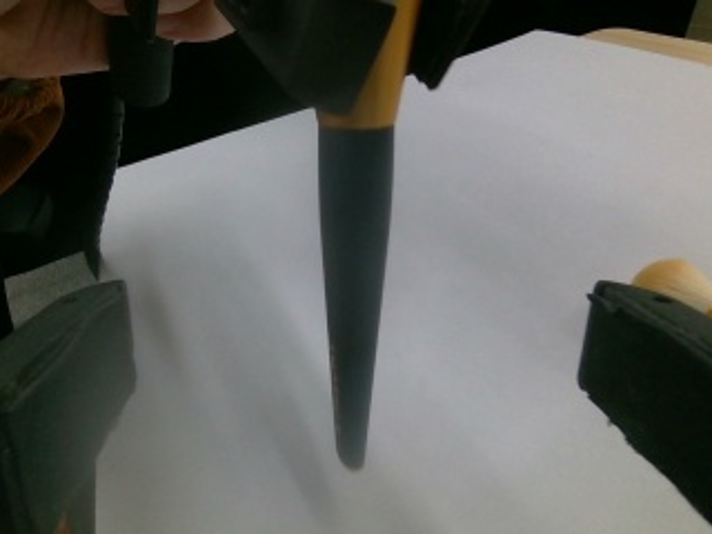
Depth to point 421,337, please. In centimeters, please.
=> I'd estimate 23.7 centimeters.
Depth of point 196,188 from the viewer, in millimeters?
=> Roughly 389 millimeters.
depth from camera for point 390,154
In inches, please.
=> 3.9 inches.
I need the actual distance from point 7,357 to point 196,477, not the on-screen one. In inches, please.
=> That's roughly 6.1 inches.
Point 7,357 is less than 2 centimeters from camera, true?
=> No
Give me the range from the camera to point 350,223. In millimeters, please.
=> Estimated at 102 millimeters.
